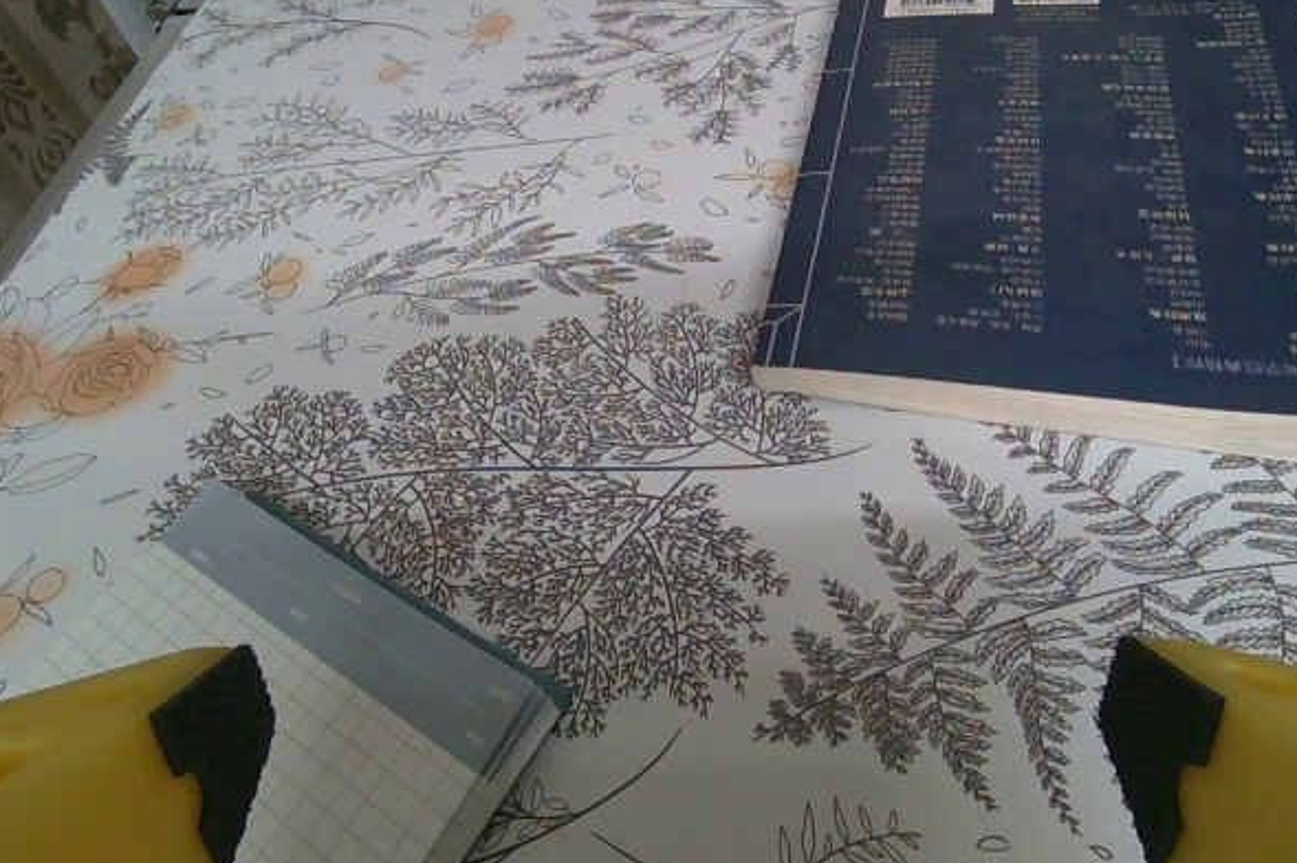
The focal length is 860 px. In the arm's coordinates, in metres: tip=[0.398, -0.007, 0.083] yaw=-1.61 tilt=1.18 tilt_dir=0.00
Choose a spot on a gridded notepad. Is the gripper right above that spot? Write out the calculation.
Gridded notepad: pixel (333, 723)
Where the gripper would land: (723, 831)
Gap right in the image ≈ -0.067 m
Gap up in the image ≈ 0.016 m
Image right, in the arm's axes = (cos(yaw), sin(yaw)) = (cos(-1.61), sin(-1.61)) = (-0.039, -0.999)
Image up, in the arm's axes = (-sin(yaw), cos(yaw)) = (0.999, -0.039)
Move = gap right × image right + gap up × image up = -0.067 × (-0.039, -0.999) + 0.016 × (0.999, -0.039) = (0.019, 0.066) m
New position = tip + move = (0.398, -0.007) + (0.019, 0.066) = (0.417, 0.059) m
Length of the move = √(0.019² + 0.066²) = 0.069 m
Lined up (within 0.02 m)? 0.069 ≥ 0.02, so no
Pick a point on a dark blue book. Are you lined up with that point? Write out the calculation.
Dark blue book: pixel (1058, 148)
Where the gripper would land: (723, 831)
Gap right in the image ≈ 0.095 m
Gap up in the image ≈ 0.151 m
Image right, in the arm's axes = (cos(yaw), sin(yaw)) = (cos(-1.61), sin(-1.61)) = (-0.039, -0.999)
Image up, in the arm's axes = (-sin(yaw), cos(yaw)) = (0.999, -0.039)
Move = gap right × image right + gap up × image up = 0.095 × (-0.039, -0.999) + 0.151 × (0.999, -0.039) = (0.147, -0.101) m
New position = tip + move = (0.398, -0.007) + (0.147, -0.101) = (0.545, -0.108) m
Length of the move = √(0.147² + (-0.101)²) = 0.178 m
Lined up (within 0.02 m)? 0.178 ≥ 0.02, so no
